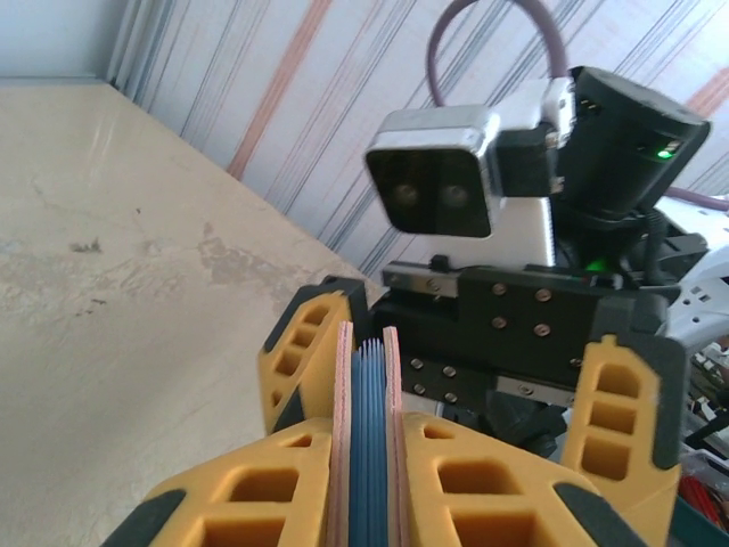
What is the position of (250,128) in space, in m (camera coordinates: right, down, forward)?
(-0.191, -0.247, 0.770)

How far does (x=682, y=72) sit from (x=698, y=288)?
0.361 meters

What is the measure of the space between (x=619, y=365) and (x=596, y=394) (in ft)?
0.040

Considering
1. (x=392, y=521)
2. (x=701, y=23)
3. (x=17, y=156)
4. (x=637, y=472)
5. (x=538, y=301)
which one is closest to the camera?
(x=392, y=521)

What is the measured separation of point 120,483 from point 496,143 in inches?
13.37

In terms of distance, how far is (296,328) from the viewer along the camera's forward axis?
6.94 inches

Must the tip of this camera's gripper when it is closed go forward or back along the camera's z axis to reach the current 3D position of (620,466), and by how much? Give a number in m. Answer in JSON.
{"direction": "forward", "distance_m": 0.021}

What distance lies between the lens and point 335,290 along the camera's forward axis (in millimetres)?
189

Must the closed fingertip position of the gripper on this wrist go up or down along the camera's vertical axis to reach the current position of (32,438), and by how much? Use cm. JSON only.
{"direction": "down", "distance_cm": 8.2}

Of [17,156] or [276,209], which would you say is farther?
[276,209]

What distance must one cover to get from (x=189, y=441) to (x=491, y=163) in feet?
1.125

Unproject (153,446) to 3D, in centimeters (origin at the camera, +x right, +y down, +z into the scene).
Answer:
(-16.4, 13.9, 34.8)

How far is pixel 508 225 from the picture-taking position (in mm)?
169

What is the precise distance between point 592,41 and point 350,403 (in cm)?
70.3

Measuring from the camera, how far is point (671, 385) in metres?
0.119

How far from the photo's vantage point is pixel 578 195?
0.682 ft

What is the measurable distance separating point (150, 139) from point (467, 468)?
73.5 cm

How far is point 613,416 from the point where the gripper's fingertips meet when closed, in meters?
0.075

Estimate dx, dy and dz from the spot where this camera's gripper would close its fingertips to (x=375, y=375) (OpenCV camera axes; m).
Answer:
(0.003, -0.012, 0.002)

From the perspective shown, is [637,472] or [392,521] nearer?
[392,521]

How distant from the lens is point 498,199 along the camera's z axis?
0.146m

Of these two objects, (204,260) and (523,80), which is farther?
(523,80)

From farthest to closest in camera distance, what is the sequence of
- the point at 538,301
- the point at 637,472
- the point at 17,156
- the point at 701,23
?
the point at 701,23 > the point at 17,156 > the point at 538,301 > the point at 637,472

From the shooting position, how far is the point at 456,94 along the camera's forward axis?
0.670 metres

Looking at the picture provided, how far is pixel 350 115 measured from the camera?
2.367 feet

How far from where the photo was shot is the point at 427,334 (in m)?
0.195

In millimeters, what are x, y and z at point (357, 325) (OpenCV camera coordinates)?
(-1, 23, 189)
